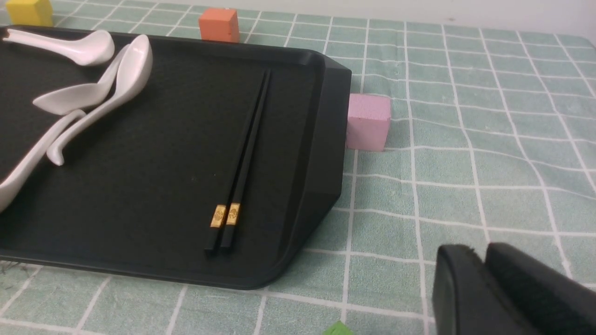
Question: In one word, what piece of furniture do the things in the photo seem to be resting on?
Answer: Table

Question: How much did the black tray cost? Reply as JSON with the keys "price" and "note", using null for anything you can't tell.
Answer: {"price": null, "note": "The photo can't show what the tray cost."}

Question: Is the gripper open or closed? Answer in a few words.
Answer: Closed, or nearly closed.

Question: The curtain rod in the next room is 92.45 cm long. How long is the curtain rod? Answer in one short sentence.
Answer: The curtain rod is 92.45 cm long.

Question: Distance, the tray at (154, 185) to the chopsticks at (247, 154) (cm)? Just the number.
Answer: 8.0

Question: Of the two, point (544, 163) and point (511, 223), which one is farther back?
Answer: point (544, 163)

